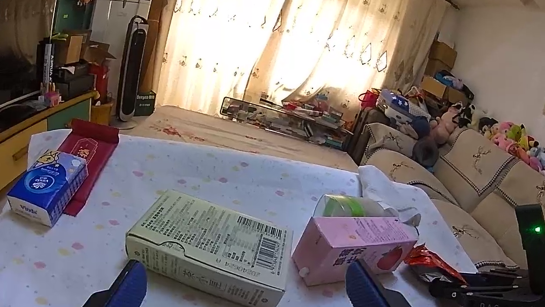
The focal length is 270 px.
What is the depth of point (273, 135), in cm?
234.6
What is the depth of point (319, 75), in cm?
251.6
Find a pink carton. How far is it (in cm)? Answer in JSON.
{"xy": [332, 243], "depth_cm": 19.9}
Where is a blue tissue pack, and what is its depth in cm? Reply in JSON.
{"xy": [43, 191], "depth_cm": 18.8}
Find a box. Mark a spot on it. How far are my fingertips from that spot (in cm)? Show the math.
Where the fingertips would meet: pixel (242, 263), depth ≈ 13.1 cm
Box: pixel (231, 255), depth ≈ 18.7 cm
Ahead = object depth - fingertip depth = 18.7 - 13.1 = 5.6 cm
Right of the fingertips ≈ -0.8 cm
Down from the fingertips ≈ 0.9 cm
Total distance = sqrt(ahead^2 + right^2 + down^2) = sqrt(5.6^2 + (-0.8)^2 + 0.9^2) = 5.7 cm
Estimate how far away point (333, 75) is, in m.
2.50
